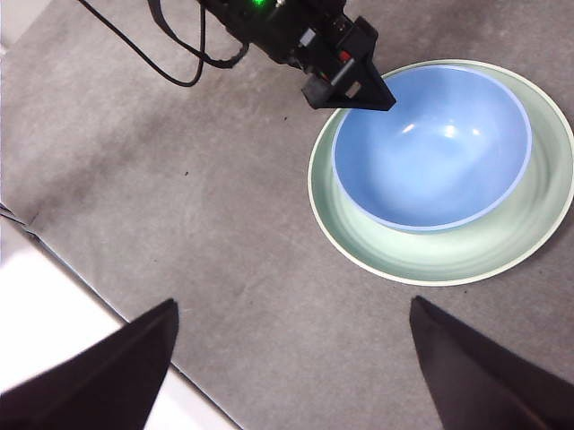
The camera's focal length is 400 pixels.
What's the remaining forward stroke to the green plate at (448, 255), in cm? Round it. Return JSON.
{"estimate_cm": 17}
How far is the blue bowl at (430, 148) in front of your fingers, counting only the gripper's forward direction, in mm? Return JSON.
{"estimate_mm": 247}
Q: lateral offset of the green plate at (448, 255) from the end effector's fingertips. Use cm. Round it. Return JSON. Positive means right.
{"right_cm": 12}
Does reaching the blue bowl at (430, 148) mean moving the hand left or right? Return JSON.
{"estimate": "right"}
